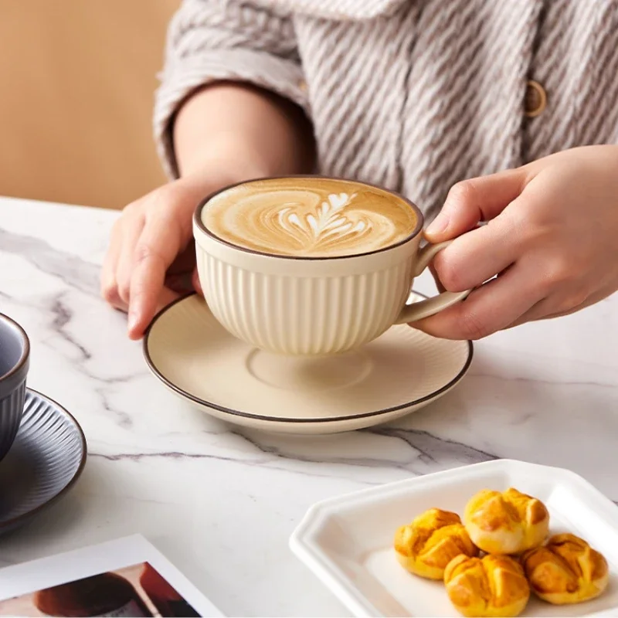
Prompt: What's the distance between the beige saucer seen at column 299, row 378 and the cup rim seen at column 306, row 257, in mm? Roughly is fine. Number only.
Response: 81

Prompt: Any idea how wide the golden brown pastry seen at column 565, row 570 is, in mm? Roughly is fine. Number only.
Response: 34

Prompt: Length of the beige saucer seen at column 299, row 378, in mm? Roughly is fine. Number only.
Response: 151

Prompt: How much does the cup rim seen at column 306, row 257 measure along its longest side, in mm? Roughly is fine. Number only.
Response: 108

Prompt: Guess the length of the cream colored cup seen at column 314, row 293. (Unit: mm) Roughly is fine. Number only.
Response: 121

